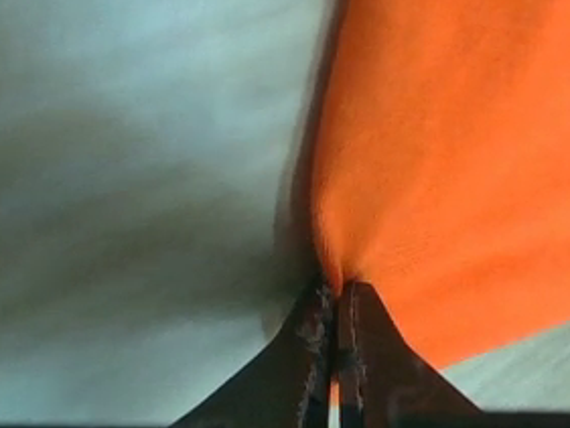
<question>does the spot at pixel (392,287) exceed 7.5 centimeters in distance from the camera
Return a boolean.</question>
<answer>true</answer>
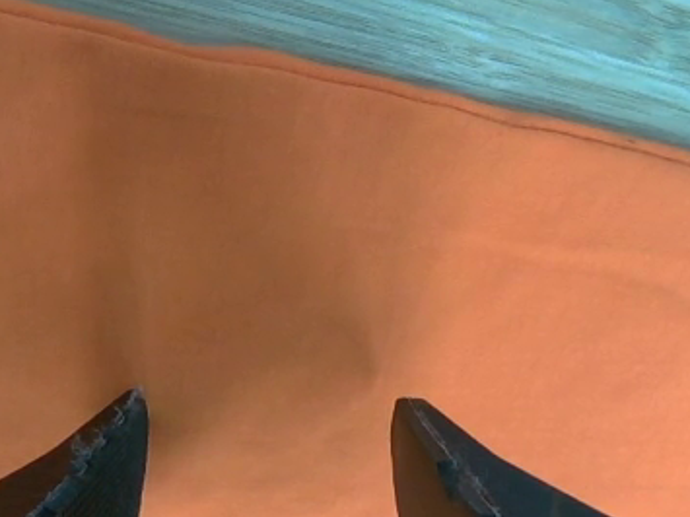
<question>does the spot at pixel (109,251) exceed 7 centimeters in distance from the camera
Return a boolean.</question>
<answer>true</answer>
